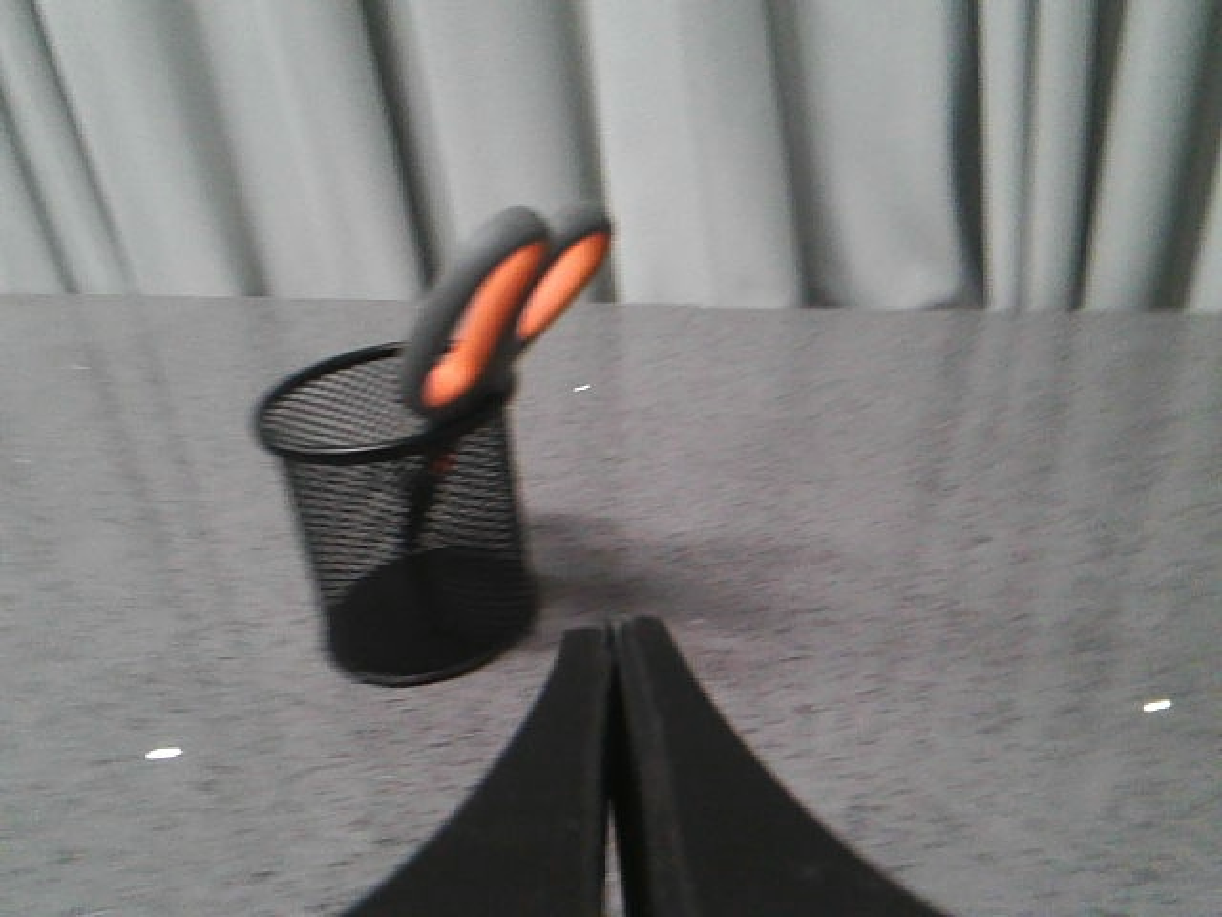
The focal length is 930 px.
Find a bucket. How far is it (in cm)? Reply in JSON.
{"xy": [401, 514], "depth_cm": 29.4}
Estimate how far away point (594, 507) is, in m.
0.42
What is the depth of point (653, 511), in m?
0.41
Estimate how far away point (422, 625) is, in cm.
31.8
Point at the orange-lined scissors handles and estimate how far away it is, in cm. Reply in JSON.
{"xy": [503, 308], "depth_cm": 25.9}
